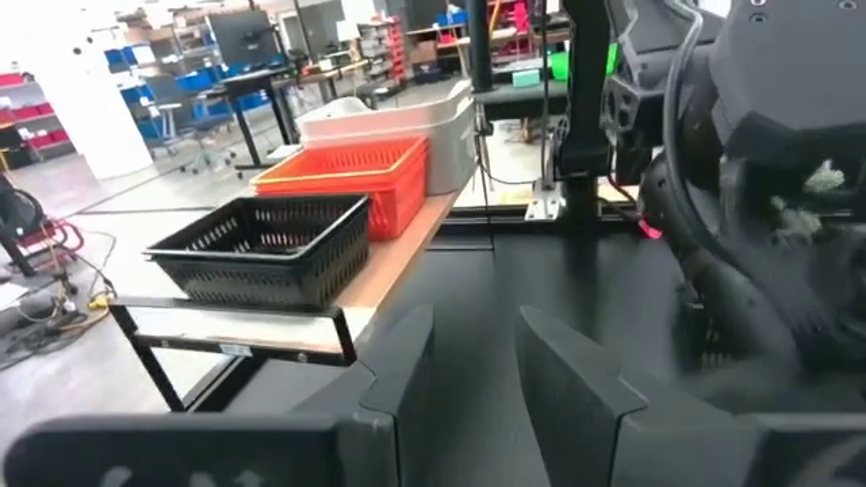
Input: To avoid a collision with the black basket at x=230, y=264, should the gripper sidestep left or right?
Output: Right
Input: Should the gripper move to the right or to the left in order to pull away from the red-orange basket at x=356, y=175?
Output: Right
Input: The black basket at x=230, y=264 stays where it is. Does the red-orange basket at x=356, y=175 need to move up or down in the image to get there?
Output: Down
